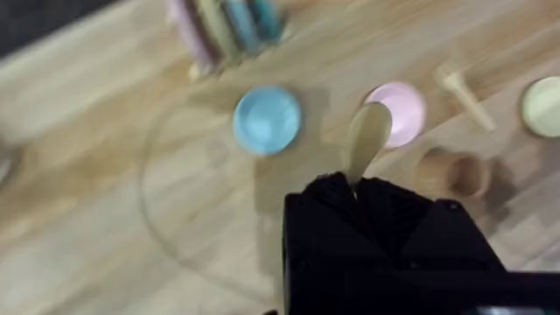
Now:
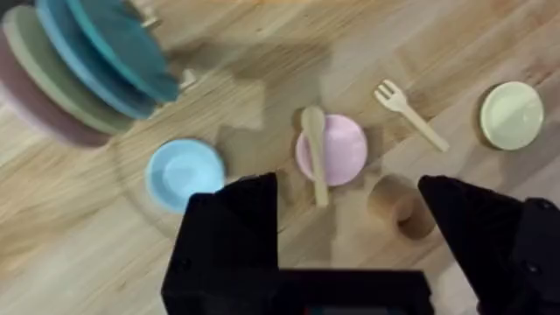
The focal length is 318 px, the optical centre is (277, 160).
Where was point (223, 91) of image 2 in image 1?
[308, 51]
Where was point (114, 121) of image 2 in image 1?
[238, 48]
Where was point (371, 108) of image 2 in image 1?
[431, 84]
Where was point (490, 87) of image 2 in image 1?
[535, 79]
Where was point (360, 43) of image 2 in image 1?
[428, 27]
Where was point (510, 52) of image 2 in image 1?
[555, 52]
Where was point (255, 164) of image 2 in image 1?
[326, 117]
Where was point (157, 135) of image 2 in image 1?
[248, 80]
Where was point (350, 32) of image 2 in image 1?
[420, 17]
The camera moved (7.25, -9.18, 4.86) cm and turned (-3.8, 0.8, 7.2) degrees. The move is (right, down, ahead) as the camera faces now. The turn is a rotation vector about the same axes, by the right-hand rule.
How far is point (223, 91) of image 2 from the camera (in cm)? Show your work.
In image 1: (308, 51)
Lens distortion: small
Corrected for the turn = (308, 51) rotated by (3.8, -0.8, -7.2) degrees = (289, 24)
Shift in y = 24 - 91 = -67 px
Pixels from centre = 24 - 160 = -136 px
Depth = (focal length × move down - pixels from centre × move ahead) / shift = (318 × (-9.18) - (-136) × 4.86) / (-67) = (-2919.24 - (-660.96)) / (-67) = -2258.28 / (-67) = 33.7 cm
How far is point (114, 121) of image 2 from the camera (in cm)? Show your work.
In image 1: (238, 48)
Lens distortion: small
Corrected for the turn = (238, 48) rotated by (3.8, -0.8, -7.2) degrees = (217, 30)
Shift in x = 217 - 114 = 103 px
Pixels from centre = 217 - 277 = -60 px
Depth = (focal length × move right - pixels from centre × move ahead) / shift = (318 × 7.25 - (-60) × 4.86) / 103 = (2305.5 - (-291.6)) / 103 = 2597.1 / 103 = 25.2 cm
